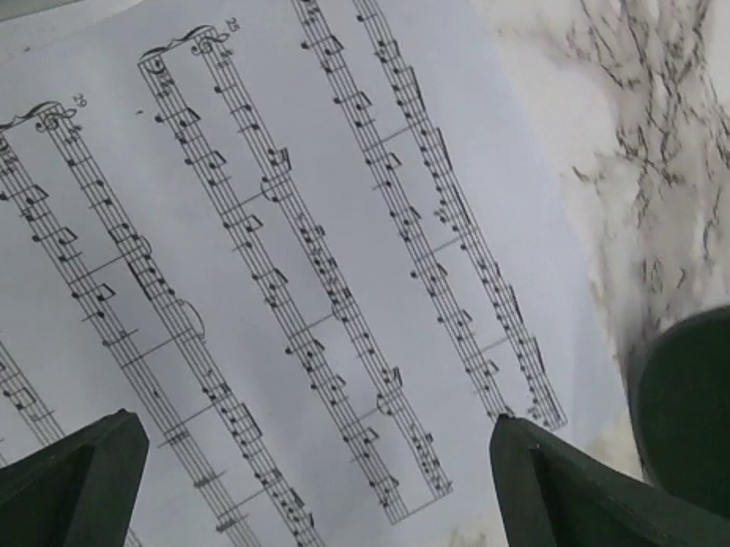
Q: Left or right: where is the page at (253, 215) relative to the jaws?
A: left
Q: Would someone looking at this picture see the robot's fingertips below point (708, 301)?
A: yes
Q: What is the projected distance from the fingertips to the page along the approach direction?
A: approximately 8.4 centimetres
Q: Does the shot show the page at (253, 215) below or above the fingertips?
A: above
